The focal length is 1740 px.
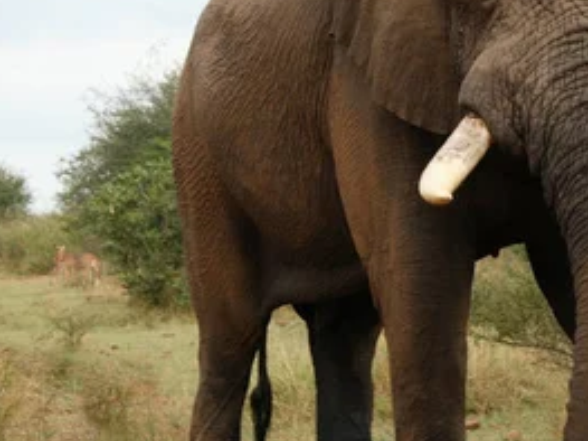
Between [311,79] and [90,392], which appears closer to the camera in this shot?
[311,79]

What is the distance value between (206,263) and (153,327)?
1030cm

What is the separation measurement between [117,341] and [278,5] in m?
9.75

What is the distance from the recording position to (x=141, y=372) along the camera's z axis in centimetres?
1378

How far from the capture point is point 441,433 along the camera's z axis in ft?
20.6

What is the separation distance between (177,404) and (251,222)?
4384mm

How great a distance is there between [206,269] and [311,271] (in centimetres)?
64

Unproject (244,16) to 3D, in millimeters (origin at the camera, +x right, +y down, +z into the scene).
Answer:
(-216, -895, 7665)

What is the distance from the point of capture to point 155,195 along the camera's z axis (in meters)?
20.1

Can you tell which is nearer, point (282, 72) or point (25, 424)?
point (282, 72)

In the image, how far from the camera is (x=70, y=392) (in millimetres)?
12891

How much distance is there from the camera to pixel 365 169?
643cm

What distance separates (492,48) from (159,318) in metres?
13.4

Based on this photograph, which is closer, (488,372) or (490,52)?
(490,52)

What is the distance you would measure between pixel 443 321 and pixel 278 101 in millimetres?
1507

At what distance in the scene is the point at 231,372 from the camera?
7.97 m

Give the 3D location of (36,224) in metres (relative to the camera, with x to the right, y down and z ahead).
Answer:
(-5.02, 0.08, 34.39)

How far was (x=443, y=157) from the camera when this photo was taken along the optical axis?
5.56 m

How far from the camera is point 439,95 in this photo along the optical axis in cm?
606

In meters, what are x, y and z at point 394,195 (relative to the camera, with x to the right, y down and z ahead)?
(0.36, -0.09, 6.23)

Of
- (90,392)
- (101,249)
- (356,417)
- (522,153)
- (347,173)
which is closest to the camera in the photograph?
(522,153)

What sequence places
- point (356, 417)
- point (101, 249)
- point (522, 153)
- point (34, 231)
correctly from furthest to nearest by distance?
point (34, 231), point (101, 249), point (356, 417), point (522, 153)

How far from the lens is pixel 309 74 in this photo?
711 cm
